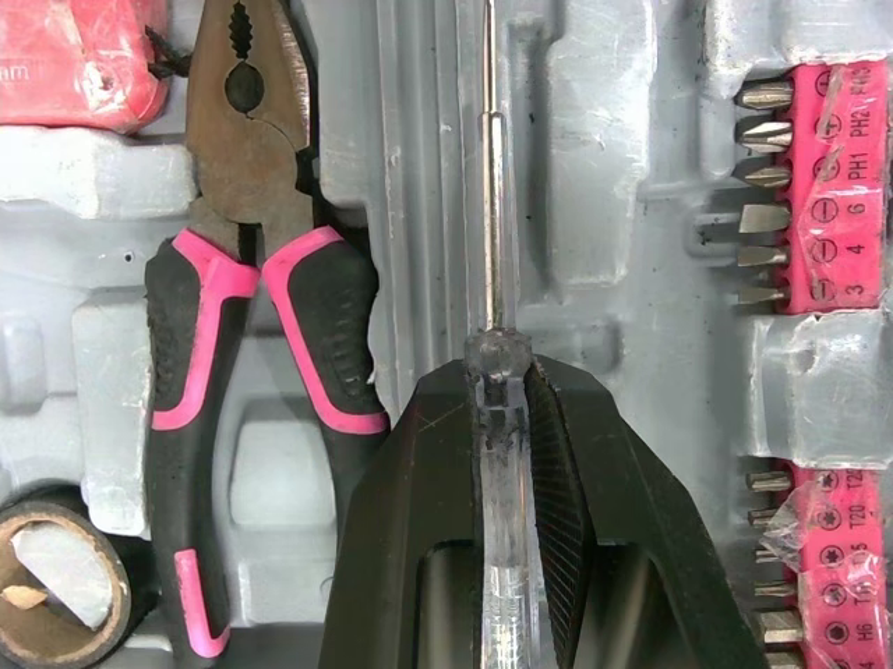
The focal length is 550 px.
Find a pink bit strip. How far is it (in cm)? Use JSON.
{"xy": [228, 279], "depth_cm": 11.7}
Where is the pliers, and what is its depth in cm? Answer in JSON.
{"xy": [249, 103], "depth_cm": 11.4}
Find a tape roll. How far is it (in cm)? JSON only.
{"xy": [42, 634], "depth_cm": 13.3}
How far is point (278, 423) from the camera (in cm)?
12.5
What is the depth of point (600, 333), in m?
0.121
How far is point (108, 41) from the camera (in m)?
0.111
